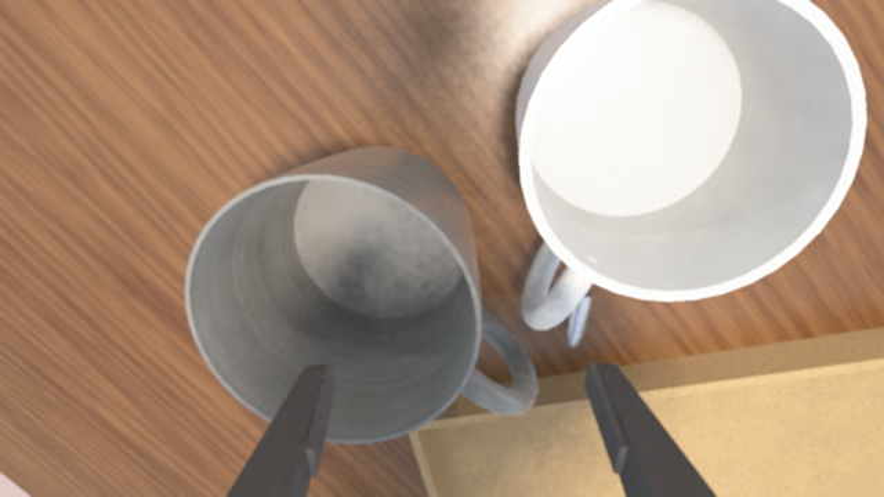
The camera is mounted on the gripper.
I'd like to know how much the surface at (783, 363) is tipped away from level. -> Approximately 90 degrees.
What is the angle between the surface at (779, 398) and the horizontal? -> Approximately 0 degrees.
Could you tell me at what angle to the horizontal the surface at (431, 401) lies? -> Approximately 87 degrees.
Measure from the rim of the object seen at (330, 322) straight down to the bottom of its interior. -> Approximately 7.9 cm.
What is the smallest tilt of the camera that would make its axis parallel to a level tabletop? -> Approximately 68 degrees.
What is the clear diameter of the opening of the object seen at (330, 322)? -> Approximately 9.7 cm.
